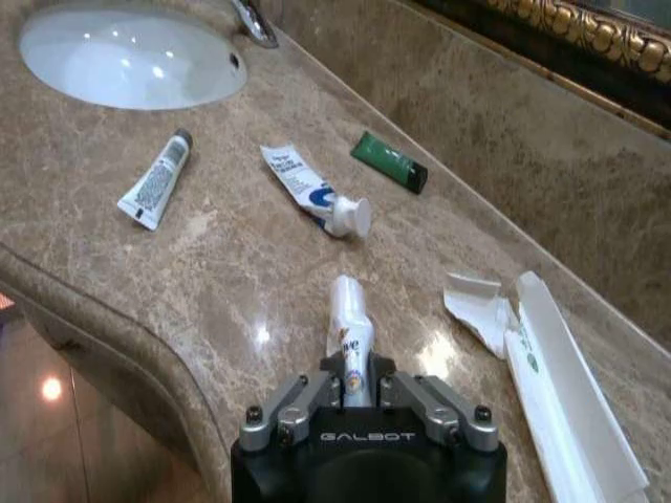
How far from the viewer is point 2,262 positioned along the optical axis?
0.281m

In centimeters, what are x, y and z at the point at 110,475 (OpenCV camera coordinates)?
(-61.9, 44.2, 92.1)

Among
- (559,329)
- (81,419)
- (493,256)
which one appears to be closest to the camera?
(559,329)

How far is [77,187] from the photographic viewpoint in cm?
33.6

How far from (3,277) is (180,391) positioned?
18.8 centimetres

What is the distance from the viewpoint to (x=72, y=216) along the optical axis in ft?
1.019

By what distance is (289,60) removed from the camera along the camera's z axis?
63.8 centimetres

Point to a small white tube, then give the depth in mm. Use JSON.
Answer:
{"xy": [347, 328], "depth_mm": 232}

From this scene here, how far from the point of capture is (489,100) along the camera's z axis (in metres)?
0.408

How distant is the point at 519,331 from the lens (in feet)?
0.927

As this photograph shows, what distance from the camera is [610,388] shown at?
28.4cm

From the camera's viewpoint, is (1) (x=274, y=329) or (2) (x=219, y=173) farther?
(2) (x=219, y=173)

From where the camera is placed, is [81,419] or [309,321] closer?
[309,321]

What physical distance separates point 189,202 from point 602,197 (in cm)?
41.6

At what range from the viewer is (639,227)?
0.318 m

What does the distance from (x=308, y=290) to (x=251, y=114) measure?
0.270 metres

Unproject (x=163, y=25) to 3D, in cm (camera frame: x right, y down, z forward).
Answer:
(-35.4, -35.5, 68.3)

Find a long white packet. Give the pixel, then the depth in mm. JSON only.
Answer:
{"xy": [566, 402], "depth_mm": 237}

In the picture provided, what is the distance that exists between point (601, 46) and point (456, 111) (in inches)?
6.44
